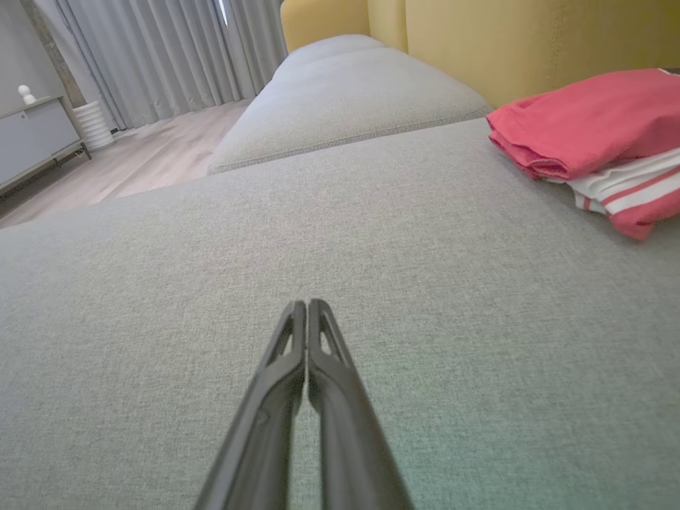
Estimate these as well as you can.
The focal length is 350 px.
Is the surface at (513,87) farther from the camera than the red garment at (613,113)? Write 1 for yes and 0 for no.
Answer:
1
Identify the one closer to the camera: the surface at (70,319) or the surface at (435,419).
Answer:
surface at (435,419)
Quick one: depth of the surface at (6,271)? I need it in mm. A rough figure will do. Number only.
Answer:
312
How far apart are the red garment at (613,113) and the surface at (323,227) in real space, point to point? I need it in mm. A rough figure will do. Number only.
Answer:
211
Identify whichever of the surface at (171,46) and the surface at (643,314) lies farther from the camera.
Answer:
surface at (171,46)
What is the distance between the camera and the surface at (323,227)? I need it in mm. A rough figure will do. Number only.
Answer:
268
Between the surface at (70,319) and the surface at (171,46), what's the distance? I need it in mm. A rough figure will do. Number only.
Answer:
3894
